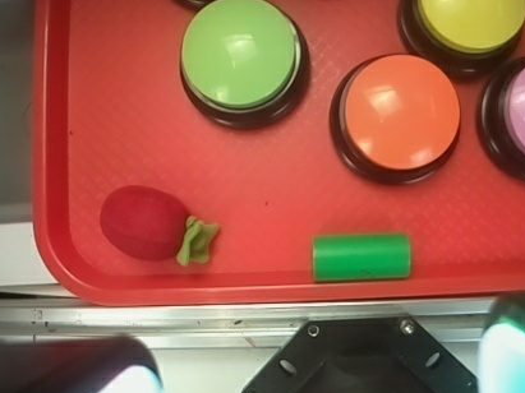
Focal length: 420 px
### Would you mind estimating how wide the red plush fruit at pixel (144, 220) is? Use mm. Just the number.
42

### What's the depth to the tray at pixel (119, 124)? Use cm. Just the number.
28.3

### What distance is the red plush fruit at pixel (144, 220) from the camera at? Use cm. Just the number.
24.6

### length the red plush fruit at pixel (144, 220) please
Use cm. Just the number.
6.7

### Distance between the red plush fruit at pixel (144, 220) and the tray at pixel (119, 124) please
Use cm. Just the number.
8.2

